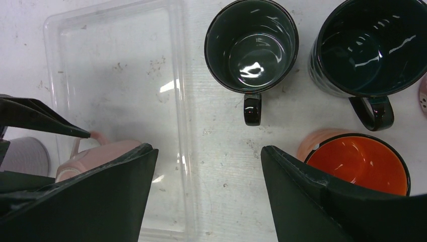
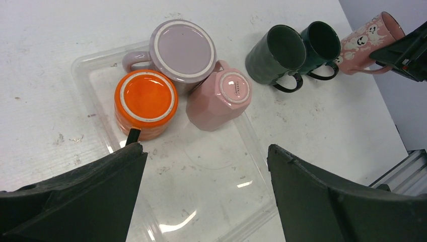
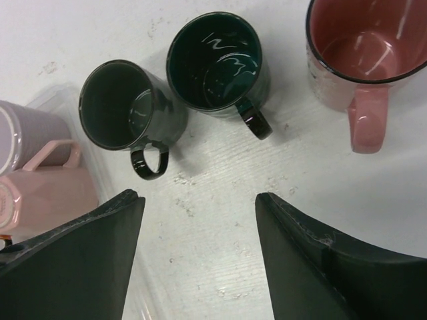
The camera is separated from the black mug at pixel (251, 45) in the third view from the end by 28.4 centimetres.
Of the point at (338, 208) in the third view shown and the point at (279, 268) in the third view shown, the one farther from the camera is the point at (338, 208) in the third view shown.
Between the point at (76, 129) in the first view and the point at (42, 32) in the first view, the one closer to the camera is the point at (76, 129) in the first view.
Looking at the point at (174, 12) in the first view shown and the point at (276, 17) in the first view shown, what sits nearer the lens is the point at (276, 17) in the first view shown.
